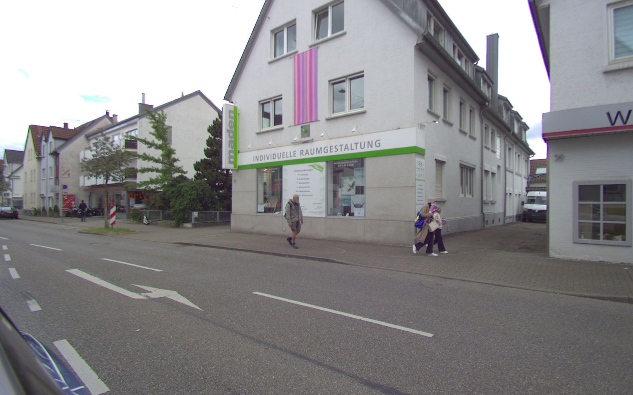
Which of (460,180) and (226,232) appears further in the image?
(226,232)

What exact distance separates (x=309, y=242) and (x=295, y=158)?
3.66 metres

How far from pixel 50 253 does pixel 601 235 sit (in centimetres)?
1576

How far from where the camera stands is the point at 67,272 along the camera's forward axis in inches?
289

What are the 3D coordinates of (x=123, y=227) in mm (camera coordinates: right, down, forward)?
(-12390, 2009, 21623)

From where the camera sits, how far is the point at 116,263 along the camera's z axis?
8486mm

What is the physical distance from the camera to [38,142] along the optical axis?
44.8 metres

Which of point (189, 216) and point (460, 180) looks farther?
point (189, 216)

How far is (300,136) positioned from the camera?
13878 millimetres

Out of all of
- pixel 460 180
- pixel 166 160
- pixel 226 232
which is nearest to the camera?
pixel 460 180

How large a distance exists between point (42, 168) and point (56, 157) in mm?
6335

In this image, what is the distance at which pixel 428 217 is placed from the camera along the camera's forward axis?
8.90 metres

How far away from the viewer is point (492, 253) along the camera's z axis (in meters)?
9.14

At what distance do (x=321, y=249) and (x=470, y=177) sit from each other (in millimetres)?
10184

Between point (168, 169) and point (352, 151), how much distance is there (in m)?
20.0

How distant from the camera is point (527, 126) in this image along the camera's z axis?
31.4 meters

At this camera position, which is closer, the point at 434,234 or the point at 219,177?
the point at 434,234

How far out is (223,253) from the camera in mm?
10643

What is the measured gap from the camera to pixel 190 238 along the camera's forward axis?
48.6 ft

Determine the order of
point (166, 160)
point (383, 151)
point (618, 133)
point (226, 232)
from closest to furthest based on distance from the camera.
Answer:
point (618, 133), point (383, 151), point (226, 232), point (166, 160)

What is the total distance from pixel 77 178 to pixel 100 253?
3500 cm

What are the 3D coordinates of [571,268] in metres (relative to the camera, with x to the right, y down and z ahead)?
(5.70, 1.55, 7.21)

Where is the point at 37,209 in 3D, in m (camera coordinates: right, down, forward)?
(-35.83, 1.65, 43.06)
